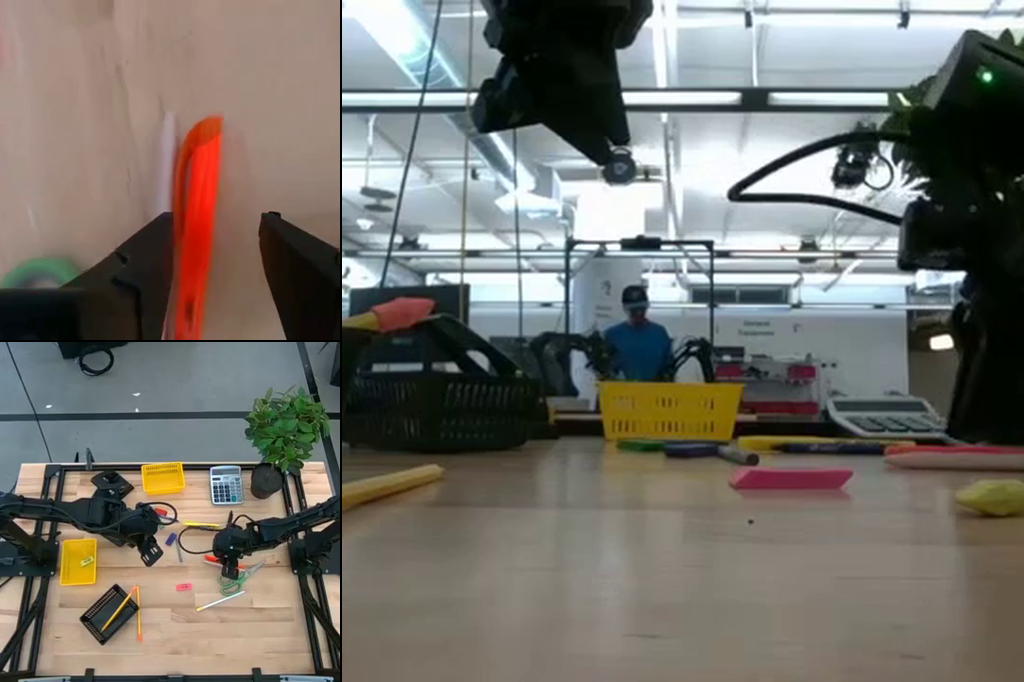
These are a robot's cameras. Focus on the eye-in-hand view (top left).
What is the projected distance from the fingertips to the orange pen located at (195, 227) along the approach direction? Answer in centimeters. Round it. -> Around 1 cm
